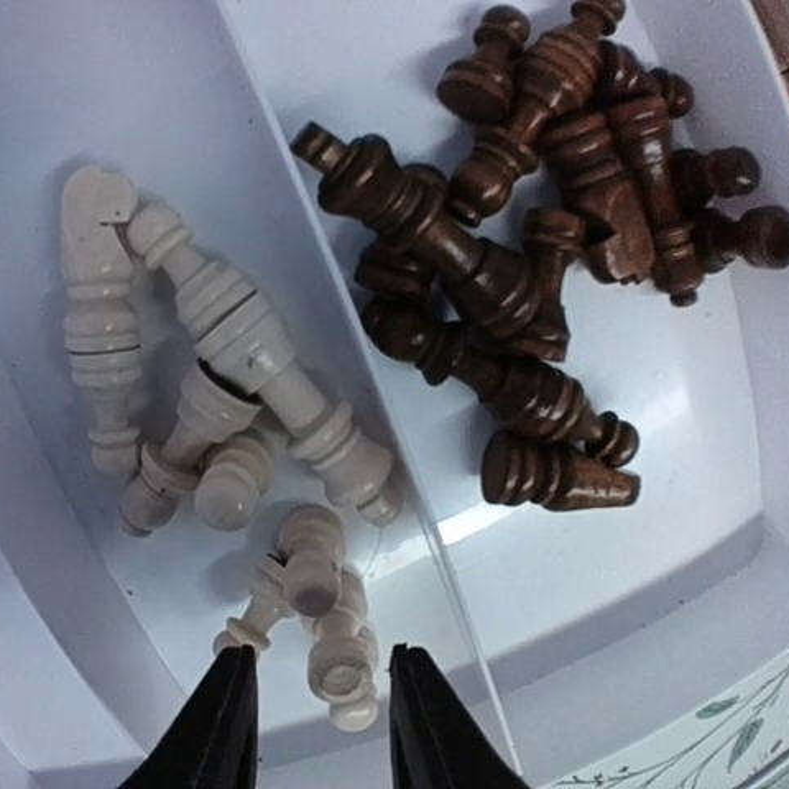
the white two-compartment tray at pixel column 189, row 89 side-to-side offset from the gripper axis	Left 0.03 m.
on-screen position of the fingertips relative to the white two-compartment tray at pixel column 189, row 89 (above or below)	Below.
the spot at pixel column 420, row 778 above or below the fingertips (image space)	Below.
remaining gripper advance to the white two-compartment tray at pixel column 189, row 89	0.06 m.
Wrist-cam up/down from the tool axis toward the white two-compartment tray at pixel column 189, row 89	Up.
